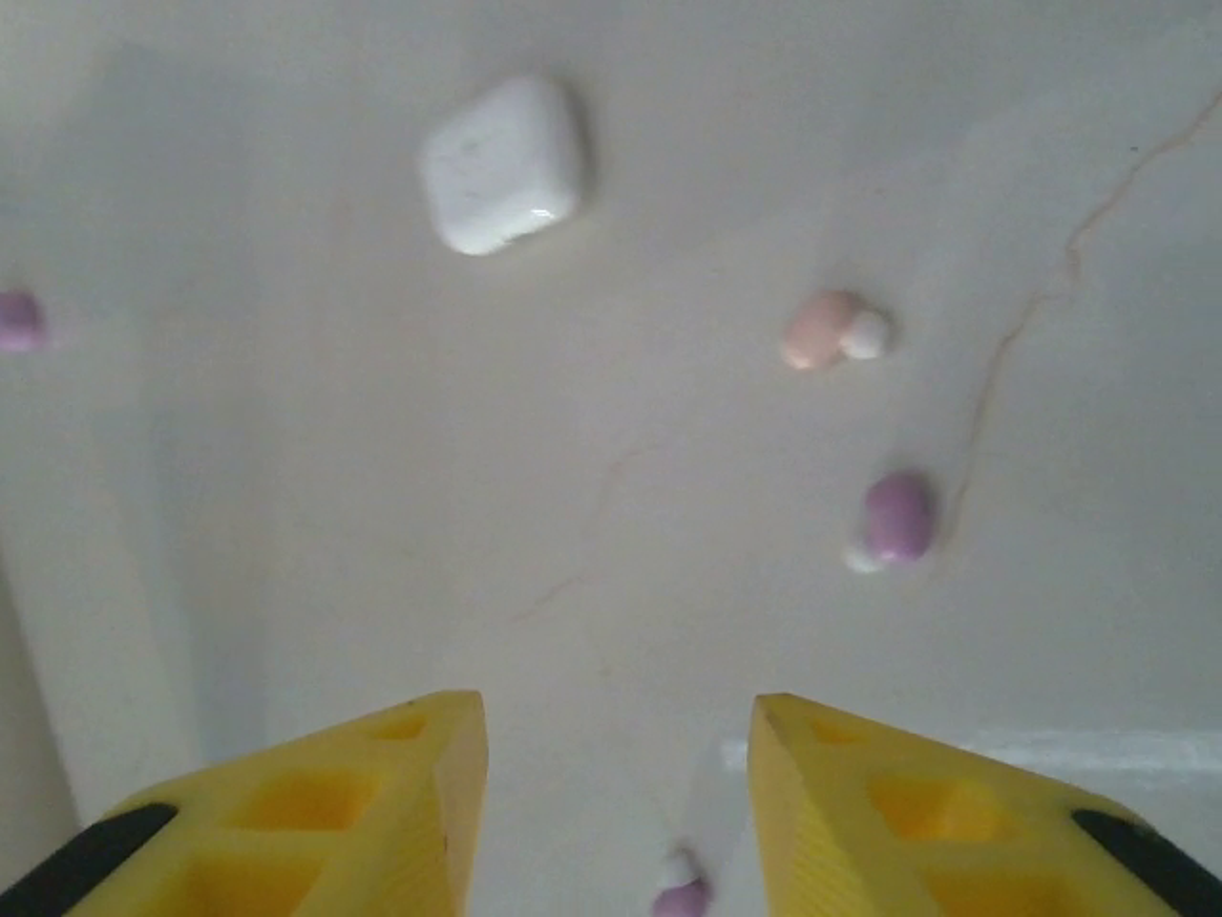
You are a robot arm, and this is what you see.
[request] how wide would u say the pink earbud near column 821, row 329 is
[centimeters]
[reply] Best guess: 2.6 cm.
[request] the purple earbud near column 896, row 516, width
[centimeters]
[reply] About 1.8 cm.
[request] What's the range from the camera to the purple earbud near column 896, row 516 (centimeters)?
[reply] Roughly 18.7 cm.
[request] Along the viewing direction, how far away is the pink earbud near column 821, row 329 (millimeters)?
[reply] Roughly 193 mm from the viewpoint.
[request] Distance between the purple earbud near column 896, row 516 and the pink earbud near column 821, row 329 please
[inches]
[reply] 2.0 in
